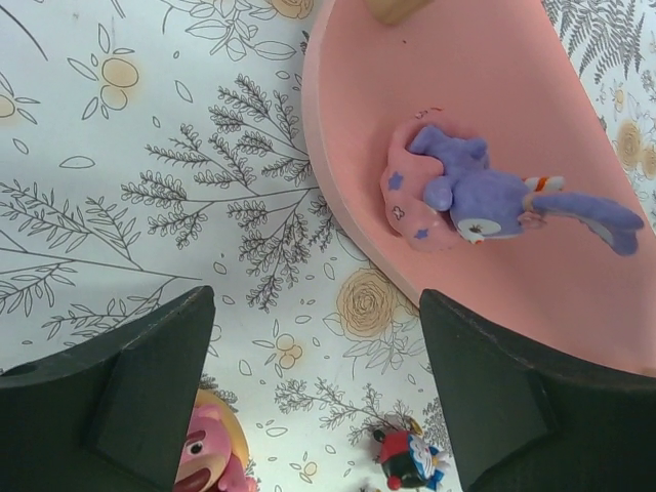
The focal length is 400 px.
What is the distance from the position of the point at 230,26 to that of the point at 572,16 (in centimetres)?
26.0

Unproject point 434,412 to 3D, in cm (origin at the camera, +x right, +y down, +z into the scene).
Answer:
(7.1, 10.2, 25.0)

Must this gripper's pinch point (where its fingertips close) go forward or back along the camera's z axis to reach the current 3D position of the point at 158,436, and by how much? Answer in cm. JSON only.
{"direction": "back", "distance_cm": 4.8}

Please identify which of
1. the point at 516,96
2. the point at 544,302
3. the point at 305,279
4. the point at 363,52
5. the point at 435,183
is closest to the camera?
the point at 435,183

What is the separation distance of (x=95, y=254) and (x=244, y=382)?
0.087m

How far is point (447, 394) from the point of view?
4.72 inches

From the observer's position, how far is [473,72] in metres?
0.207

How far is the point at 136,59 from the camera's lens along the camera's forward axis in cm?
15.9

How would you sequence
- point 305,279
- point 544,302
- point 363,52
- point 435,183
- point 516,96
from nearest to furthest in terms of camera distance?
point 435,183, point 363,52, point 305,279, point 516,96, point 544,302

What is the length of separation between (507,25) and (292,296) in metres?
0.186

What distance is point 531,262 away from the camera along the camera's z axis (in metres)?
0.241

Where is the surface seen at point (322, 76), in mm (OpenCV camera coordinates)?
(1, -72, 166)

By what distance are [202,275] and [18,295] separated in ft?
0.219

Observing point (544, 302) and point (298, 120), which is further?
point (544, 302)

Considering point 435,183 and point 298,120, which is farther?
point 298,120

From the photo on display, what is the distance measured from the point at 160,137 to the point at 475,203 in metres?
0.127

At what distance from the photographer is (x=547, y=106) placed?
0.237m

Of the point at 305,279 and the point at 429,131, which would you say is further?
the point at 305,279

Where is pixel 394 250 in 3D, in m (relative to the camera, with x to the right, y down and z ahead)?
(0.035, 0.000, 0.190)

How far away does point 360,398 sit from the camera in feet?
0.730

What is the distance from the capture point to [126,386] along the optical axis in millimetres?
85

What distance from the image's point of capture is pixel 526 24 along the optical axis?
0.731 feet

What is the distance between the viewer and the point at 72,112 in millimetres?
150

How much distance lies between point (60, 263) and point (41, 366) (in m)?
0.089

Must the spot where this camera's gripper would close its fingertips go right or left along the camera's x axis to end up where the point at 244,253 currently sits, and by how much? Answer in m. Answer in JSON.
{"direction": "left", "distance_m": 0.033}

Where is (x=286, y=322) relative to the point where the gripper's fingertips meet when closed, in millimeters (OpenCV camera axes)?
(-15, 18, 48)

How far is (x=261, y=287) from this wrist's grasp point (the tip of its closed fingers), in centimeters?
4.9
